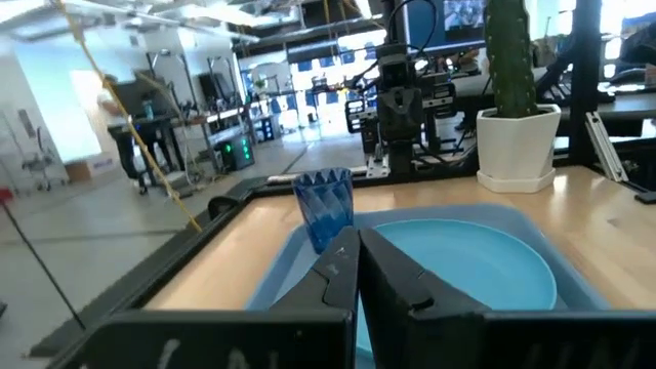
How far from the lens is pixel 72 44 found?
17.020 feet

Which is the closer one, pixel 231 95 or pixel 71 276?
pixel 71 276

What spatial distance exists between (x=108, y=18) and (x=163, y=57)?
35.03 inches

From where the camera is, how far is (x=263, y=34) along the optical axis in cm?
585.2

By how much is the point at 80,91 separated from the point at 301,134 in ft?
11.899

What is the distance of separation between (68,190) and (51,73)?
6.022ft

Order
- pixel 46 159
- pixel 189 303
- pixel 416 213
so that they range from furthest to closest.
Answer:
pixel 46 159 > pixel 416 213 > pixel 189 303

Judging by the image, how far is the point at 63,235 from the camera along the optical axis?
3605mm

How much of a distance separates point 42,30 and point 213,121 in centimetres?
276.6

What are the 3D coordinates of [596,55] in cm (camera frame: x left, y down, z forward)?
(-52.6, -26.2, 65.1)

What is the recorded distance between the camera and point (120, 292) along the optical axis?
2266 millimetres

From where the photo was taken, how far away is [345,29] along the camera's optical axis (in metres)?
5.308

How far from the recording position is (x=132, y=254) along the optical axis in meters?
2.837

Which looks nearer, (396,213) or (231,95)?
(396,213)

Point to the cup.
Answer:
(325, 208)

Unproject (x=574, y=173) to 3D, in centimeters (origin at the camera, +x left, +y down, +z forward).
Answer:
(-48.5, -2.8, 65.4)

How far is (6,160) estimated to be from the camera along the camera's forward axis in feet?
15.884

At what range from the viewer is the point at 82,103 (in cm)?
533.2
